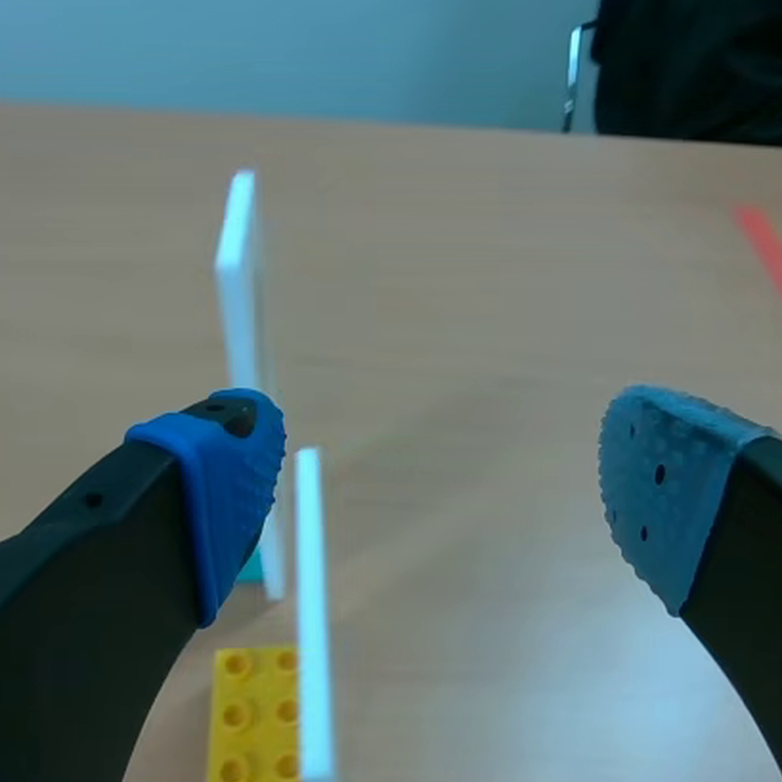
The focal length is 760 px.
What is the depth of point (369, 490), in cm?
30.7
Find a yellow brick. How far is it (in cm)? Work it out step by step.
Position in the image: (255, 693)
Opposite edges: (211, 738), (297, 738)
Size in the image = 297 - 211 = 86 px
Actual size ≈ 2.5 cm
Distance from the camera = focal length · actual size / size in the image = 760 · 2.5 / 86 = 22.1 cm
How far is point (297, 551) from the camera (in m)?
0.266
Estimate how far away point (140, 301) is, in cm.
38.5
